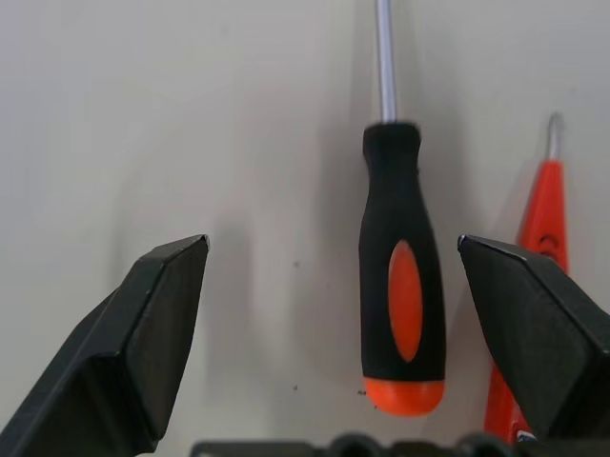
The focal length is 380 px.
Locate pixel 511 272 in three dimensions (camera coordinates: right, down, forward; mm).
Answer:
(44, 9, 78)

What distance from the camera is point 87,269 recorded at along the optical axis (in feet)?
0.427

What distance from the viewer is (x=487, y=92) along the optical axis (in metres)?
0.128

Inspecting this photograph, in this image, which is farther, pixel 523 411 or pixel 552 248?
pixel 552 248

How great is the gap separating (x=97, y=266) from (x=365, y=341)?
9.4 centimetres

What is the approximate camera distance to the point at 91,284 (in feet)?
0.423

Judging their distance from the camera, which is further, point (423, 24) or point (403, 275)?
point (423, 24)

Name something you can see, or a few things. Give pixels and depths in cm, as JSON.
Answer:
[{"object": "screwdriver", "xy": [400, 286], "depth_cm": 10.3}]

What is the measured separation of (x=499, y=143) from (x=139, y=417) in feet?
0.418

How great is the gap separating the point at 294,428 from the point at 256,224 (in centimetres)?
6.6

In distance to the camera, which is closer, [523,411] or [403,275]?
[523,411]

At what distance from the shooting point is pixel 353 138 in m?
0.129

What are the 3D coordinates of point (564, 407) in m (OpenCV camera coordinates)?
(0.045, 0.031, 0.064)

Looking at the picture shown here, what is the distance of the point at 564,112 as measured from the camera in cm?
12.4

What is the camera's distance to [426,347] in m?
0.100

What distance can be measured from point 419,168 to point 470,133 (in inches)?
0.83

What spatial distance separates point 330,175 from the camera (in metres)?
0.128

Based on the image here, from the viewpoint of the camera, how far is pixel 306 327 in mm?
120
